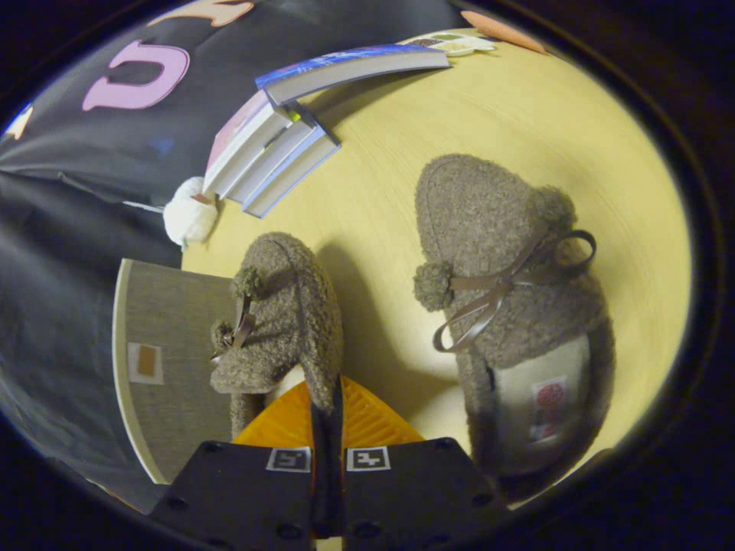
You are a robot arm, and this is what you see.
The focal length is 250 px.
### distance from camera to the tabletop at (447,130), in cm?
about 19.9 cm

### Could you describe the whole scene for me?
A fuzzy brown slipper with pom-poms is between the orange fingers of a gripper, and a matching slipper with a ribbon bow lies to the right on a pale yellow surface. Several books, a white roundish object and a flat grey panel are also around. Behind them is a black covering with colourful letter shapes, including a pink U.

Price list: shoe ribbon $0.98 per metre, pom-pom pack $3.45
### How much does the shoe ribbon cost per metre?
The shoe ribbon costs $0.98 per metre.

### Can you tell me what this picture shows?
A gripper with orange fingers is holding one of two fuzzy brown slippers over a pale yellow surface, with some books nearby.

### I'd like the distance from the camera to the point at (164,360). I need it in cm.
about 14.4 cm

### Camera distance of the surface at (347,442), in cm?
about 7.3 cm

